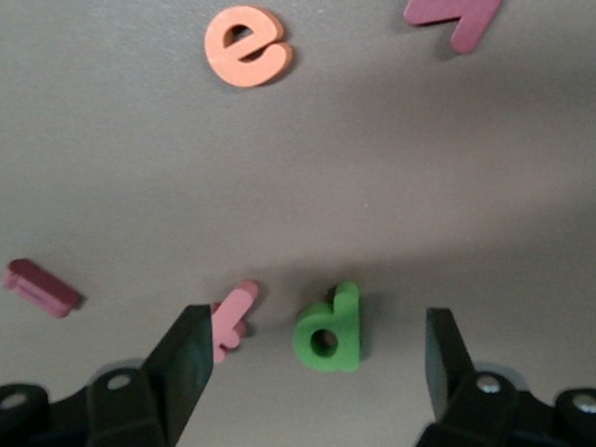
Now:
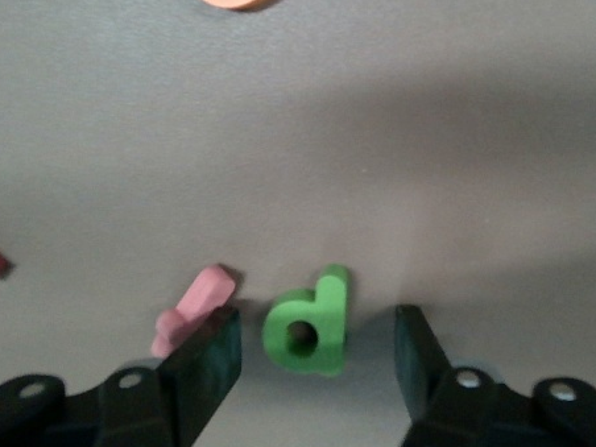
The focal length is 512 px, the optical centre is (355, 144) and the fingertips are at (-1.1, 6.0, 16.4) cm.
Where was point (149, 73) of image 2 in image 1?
[185, 138]
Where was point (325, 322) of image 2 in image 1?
[343, 328]
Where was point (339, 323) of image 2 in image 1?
[354, 329]
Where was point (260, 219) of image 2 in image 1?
[285, 249]
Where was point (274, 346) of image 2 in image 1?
[302, 350]
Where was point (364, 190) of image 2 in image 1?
[367, 221]
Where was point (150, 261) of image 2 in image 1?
[196, 286]
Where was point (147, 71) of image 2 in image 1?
[183, 137]
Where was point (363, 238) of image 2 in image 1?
[369, 259]
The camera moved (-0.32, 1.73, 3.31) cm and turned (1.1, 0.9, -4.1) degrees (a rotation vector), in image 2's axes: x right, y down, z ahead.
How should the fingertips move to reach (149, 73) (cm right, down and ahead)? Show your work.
In image 1: (185, 138)
Lens distortion: small
Corrected for the turn = (185, 138) rotated by (-1.1, -0.9, 4.1) degrees = (177, 135)
Disparity in y = 135 - 73 = 62 px
Pixels from centre = 135 - 144 = -9 px
Depth = (focal length * move down - pixels from centre * move ahead) / disparity = (512 * 1.73 - (-9) * 3.31) / 62 = (885.76 - (-29.79)) / 62 = 915.55 / 62 = 14.8 cm
Right of the camera = (x - centre x) * depth / focal length = (149 - 355) * 14.8 / 512 = -6.0 cm
Down from the camera = (y - centre y) * depth / focal length = (73 - 144) * 14.8 / 512 = -2.1 cm
Offset = (right, down, depth) - fingertips = (-6.0, -2.1, 14.8) - (-1.1, 6.0, 16.4) = (-4.9, -8.1, -1.6) cm
If I closed now, would that point be between the fingertips? no
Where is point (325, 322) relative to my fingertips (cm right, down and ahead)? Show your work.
In image 1: (343, 328)
Lens distortion: small
Corrected for the turn = (343, 328) rotated by (-1.1, -0.9, 4.1) degrees = (321, 338)
Disparity in y = 338 - 322 = 16 px
Pixels from centre = 338 - 144 = 194 px
Depth = (focal length * move down - pixels from centre * move ahead) / disparity = (512 * 1.73 - 194 * 3.31) / 16 = (885.76 - 642.14) / 16 = 243.62 / 16 = 15.2 cm
Right of the camera = (x - centre x) * depth / focal length = (325 - 355) * 15.2 / 512 = -0.9 cm
Down from the camera = (y - centre y) * depth / focal length = (322 - 144) * 15.2 / 512 = 5.3 cm
Offset = (right, down, depth) - fingertips = (-0.9, 5.3, 15.2) - (-1.1, 6.0, 16.4) = (0.2, -0.7, -1.2) cm
If I closed now, would that point be between the fingertips? yes
